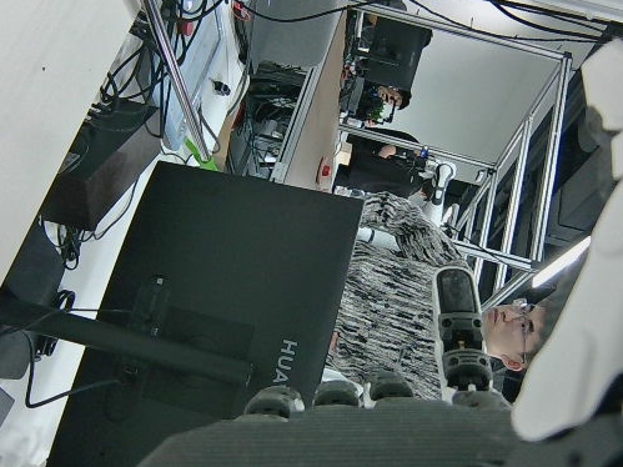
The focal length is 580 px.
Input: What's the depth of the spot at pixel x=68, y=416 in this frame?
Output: 29.9 in
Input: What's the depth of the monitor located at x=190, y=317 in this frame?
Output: 30.4 in
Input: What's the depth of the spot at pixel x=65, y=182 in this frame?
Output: 28.8 in
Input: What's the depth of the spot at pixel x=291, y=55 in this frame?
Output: 77.1 in
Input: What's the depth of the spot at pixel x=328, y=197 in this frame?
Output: 31.7 in
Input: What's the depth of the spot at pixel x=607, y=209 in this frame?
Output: 4.3 in
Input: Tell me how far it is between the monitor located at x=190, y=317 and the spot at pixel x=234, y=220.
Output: 5.7 in
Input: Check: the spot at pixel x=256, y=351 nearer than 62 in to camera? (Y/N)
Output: Y
